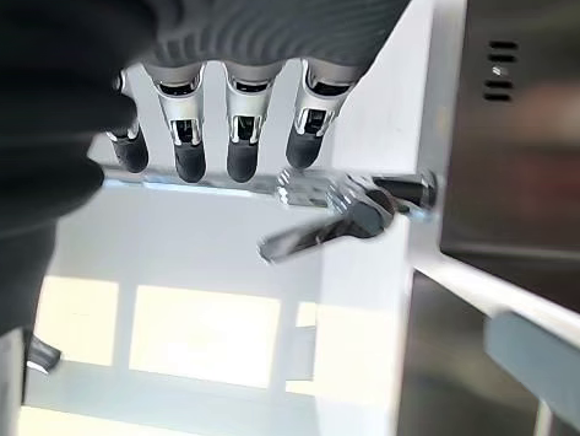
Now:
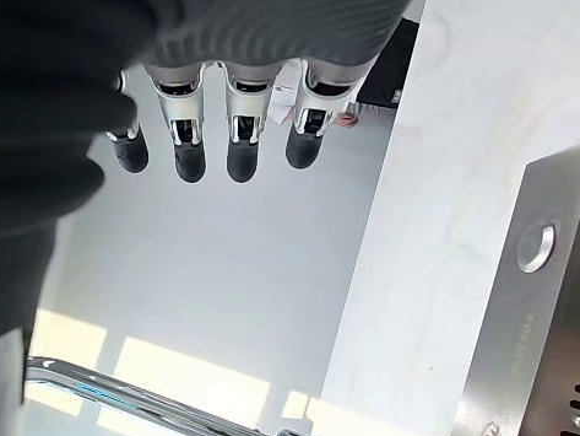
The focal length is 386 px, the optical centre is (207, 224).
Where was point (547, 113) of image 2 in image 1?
out of view
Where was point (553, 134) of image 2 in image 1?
out of view
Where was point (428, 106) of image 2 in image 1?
out of view
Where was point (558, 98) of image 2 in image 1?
out of view
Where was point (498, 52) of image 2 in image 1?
out of view
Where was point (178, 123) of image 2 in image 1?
on the gripper
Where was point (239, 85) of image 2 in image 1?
on the gripper
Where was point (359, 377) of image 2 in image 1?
hidden
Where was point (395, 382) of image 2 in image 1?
hidden
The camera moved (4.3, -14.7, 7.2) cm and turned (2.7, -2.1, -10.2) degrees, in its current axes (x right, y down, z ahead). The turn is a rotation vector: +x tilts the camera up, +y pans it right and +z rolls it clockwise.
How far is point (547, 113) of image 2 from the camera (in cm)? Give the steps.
Match in image 1: out of view, so can't triangulate
Depth ≈ 35.1 cm
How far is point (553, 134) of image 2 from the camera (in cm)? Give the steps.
Match in image 1: out of view, so can't triangulate
Depth ≈ 33.3 cm
